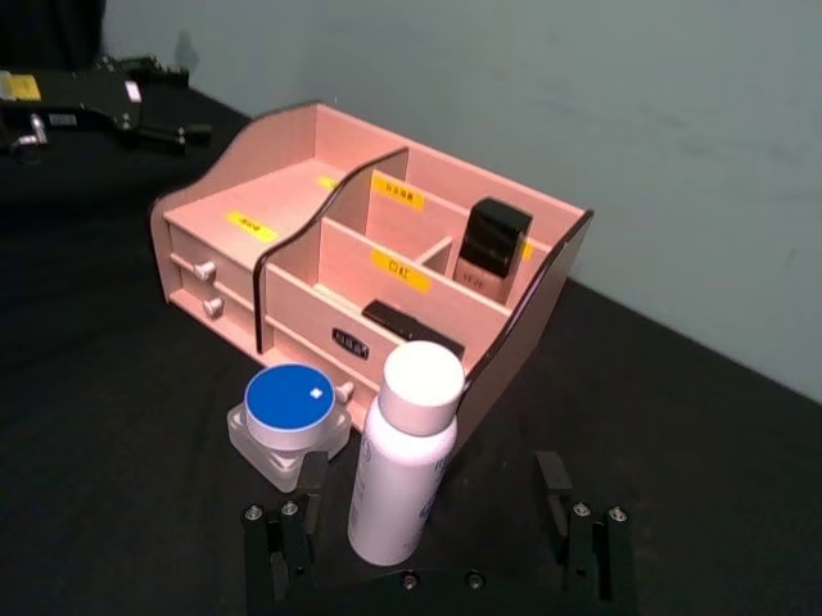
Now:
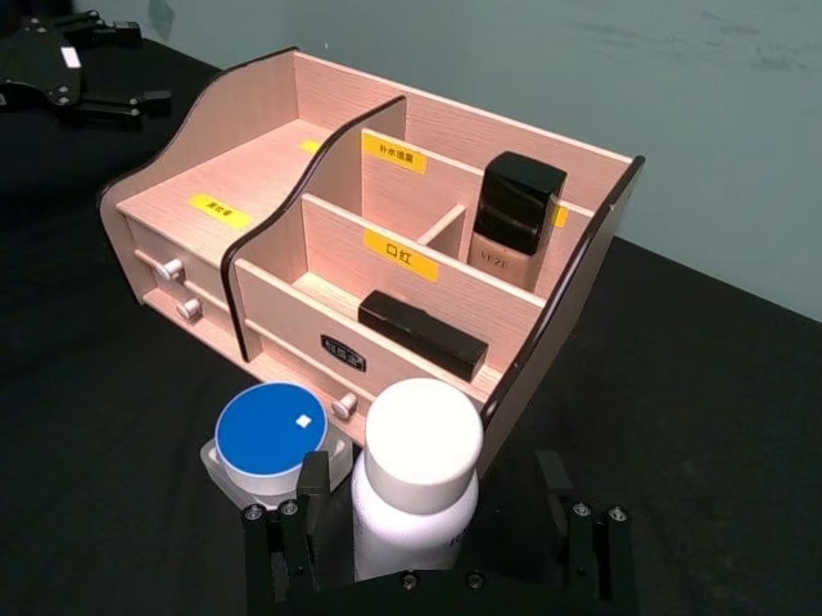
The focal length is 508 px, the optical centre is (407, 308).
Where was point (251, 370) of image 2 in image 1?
[263, 361]
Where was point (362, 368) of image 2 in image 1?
[365, 356]
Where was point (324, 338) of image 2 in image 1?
[335, 330]
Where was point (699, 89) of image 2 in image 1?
[641, 163]
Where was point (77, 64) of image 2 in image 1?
[138, 98]
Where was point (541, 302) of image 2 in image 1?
[508, 311]
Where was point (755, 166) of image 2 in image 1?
[684, 227]
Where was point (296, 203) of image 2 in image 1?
[317, 224]
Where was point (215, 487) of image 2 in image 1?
[234, 450]
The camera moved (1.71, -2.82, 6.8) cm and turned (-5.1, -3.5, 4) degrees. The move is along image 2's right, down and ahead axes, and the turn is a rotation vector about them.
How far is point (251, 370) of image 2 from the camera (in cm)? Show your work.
Match in image 1: (263, 361)
Lens distortion: small
Corrected for the turn = (263, 361) rotated by (5.1, 3.5, -4) degrees = (299, 324)
Parallax in x = 299 − 251 = 48 px
Pixels from centre = 299 − 407 = -108 px
Depth = (focal length × move right − pixels from centre × move ahead) ÷ parallax = (508 × 1.71 − (-108) × 6.8) ÷ 48 = (868.68 − (-734.4)) ÷ 48 = 1603.08 ÷ 48 = 33.4 cm
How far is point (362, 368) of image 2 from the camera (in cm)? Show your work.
Match in image 1: (365, 356)
Lens distortion: small
Corrected for the turn = (365, 356) rotated by (5.1, 3.5, -4) degrees = (398, 312)
Parallax in y = 312 − 368 = -56 px
Pixels from centre = 312 − 308 = 4 px
Depth = (focal length × move down − pixels from centre × move ahead) ÷ parallax = (508 × (-2.82) − 4 × 6.8) ÷ (-56) = (-1432.56 − 27.2) ÷ (-56) = -1459.76 ÷ (-56) = 26.1 cm
